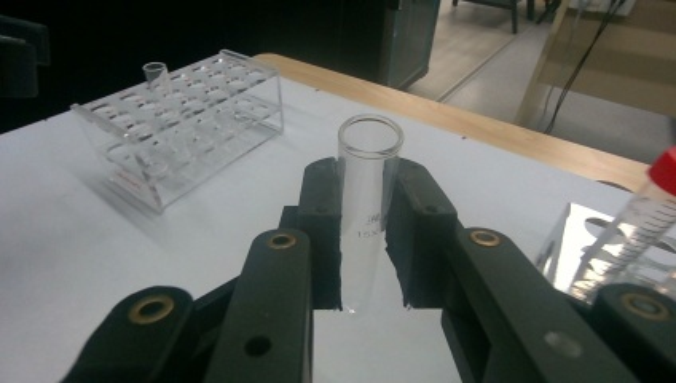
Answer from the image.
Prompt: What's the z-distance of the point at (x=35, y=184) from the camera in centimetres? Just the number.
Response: 30.7

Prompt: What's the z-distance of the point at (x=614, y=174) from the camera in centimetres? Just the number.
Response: 36.3

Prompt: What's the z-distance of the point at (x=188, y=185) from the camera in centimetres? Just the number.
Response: 30.4

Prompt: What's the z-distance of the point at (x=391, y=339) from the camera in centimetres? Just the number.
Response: 20.8

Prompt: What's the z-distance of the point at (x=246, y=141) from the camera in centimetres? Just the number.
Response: 35.9

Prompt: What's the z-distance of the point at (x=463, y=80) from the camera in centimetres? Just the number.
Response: 212.9

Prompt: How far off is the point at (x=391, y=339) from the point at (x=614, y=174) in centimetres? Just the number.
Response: 32.2

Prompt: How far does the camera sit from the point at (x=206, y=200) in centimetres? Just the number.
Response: 29.5

